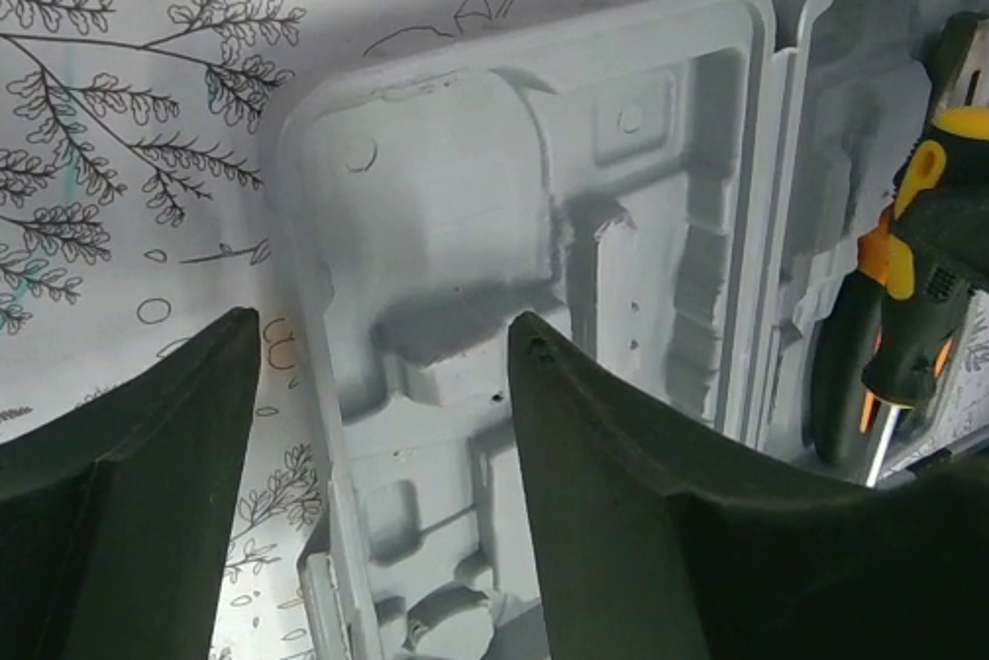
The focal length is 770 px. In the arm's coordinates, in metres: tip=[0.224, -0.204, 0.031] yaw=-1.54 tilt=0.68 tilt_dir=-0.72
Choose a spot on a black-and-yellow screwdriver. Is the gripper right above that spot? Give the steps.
Black-and-yellow screwdriver: at (968, 146)
Spot straight below the gripper: (333, 280)
Gap right in the image ≈ 0.154 m
Gap up in the image ≈ 0.021 m
Image right, in the arm's axes = (cos(yaw), sin(yaw)) = (cos(-1.54), sin(-1.54)) = (0.031, -1.000)
Image up, in the arm's axes = (-sin(yaw), cos(yaw)) = (1.000, 0.031)
Move = gap right × image right + gap up × image up = 0.154 × (0.031, -1.000) + 0.021 × (1.000, 0.031) = (0.026, -0.153) m
Target = tip + move = (0.224, -0.204) + (0.026, -0.153) = (0.250, -0.357) m
Distance to move = √(0.026² + (-0.153)²) = 0.155 m
Lined up (within 0.02 m)? 0.155 ≥ 0.02, so no
